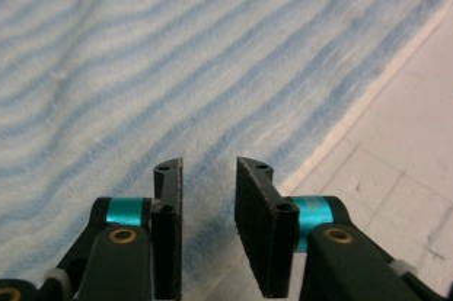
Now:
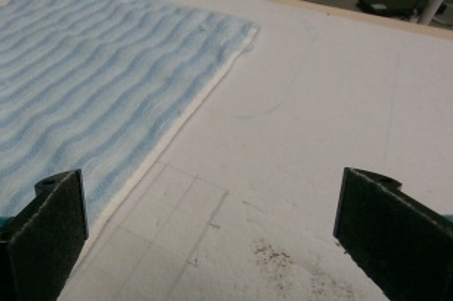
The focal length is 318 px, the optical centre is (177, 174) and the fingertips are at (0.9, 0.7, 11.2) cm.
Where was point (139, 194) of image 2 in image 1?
[320, 180]
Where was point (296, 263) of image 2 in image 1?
out of view
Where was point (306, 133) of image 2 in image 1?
out of view
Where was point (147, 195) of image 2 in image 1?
[333, 185]
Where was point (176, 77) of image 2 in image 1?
[367, 19]
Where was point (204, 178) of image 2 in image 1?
[416, 177]
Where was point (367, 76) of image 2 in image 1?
out of view
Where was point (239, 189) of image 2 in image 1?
out of view
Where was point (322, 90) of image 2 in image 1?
out of view
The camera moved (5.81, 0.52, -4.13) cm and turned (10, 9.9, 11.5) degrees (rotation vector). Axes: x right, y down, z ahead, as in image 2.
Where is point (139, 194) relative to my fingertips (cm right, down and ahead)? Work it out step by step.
In image 1: (320, 180)
Lens distortion: small
Without the rotation = (320, 180) rotated by (-10, -9.9, -11.5) degrees = (263, 212)
Parallax in x = 263 − 139 = 124 px
Pixels from centre = 263 − 177 = 86 px
Depth = (focal length × move right − pixels from centre × move ahead) ÷ parallax = (318 × 5.81 − 86 × (-4.13)) ÷ 124 = (1847.58 − (-355.18)) ÷ 124 = 2202.76 ÷ 124 = 17.8 cm
Right of the camera = (x − centre x) × depth ÷ focal length = (139 − 177) × 17.8 ÷ 318 = -2.1 cm
Down from the camera = (y − centre y) × depth ÷ focal length = (194 − 174) × 17.8 ÷ 318 = 1.1 cm
From the fingertips = (right, down, depth) − fingertips = (-2.1, 1.1, 17.8) − (0.9, 0.7, 11.2) = (-3.0, 0.4, 6.6) cm
Between the fingers? no
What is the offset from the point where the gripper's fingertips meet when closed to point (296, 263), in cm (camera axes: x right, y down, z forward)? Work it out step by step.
In image 1: out of view, so can't triangulate
Estimated depth ≈ 14.7 cm
Right of the camera = (x − centre x) × depth ÷ focal length = (296 − 177) × 14.7 ÷ 318 = 5.5 cm
Down from the camera = (y − centre y) × depth ÷ focal length = (263 − 174) × 14.7 ÷ 318 = 4.1 cm
From the fingertips = (right, down, depth) − fingertips = (5.5, 4.1, 14.7) − (0.9, 0.7, 11.2) = (4.6, 3.4, 3.5) cm
Between the fingers? no
